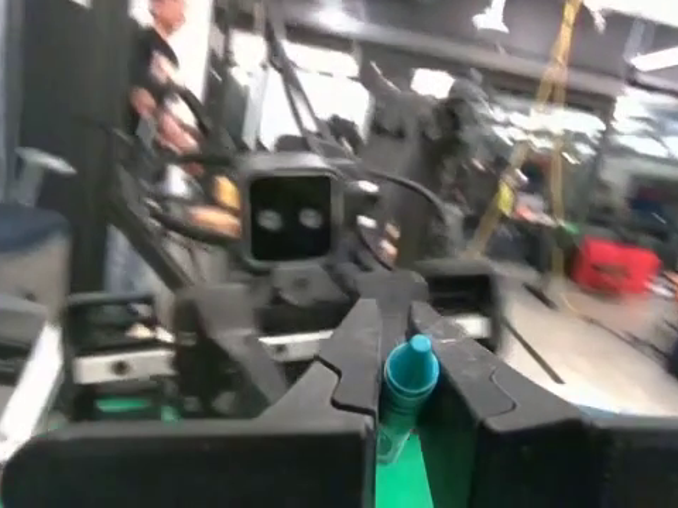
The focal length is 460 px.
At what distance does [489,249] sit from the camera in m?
4.805

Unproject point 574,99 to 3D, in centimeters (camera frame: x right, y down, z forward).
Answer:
(227.1, -149.3, 428.9)

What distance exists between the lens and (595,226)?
14.968ft

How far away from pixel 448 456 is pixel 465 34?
181.11 inches

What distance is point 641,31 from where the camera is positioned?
392.9 cm

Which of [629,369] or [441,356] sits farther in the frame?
[629,369]

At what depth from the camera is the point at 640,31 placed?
392.6 cm

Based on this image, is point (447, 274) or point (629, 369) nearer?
point (447, 274)

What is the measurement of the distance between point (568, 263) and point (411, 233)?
15.990ft

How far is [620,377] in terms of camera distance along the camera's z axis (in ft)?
9.535

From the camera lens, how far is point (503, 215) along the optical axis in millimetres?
4203

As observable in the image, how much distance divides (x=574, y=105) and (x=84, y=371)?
4987 millimetres

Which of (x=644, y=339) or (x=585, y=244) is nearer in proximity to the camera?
(x=644, y=339)

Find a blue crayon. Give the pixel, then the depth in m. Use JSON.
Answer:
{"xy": [410, 364], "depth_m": 0.079}

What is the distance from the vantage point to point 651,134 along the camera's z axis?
435.7 centimetres

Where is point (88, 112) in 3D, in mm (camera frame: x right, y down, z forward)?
(-243, -138, 455)

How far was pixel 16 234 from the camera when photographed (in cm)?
220.5

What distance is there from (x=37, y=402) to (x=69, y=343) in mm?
348
